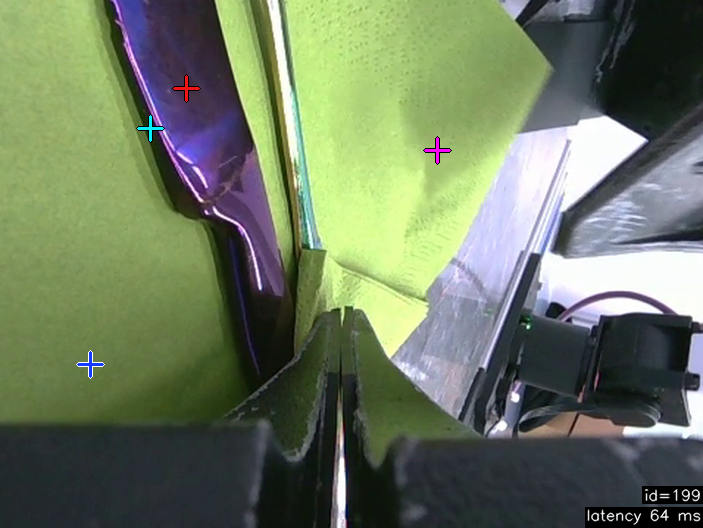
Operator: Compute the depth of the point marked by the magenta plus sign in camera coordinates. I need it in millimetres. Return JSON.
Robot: {"value_mm": 171}
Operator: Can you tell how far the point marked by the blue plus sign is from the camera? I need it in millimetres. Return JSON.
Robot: {"value_mm": 90}
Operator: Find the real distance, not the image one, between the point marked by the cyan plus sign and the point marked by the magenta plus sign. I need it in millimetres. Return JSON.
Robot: {"value_mm": 101}
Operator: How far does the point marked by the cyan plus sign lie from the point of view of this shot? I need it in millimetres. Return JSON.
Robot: {"value_mm": 88}
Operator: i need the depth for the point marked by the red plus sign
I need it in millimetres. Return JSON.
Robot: {"value_mm": 89}
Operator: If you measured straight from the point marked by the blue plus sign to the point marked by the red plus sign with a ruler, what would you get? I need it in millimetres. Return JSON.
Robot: {"value_mm": 46}
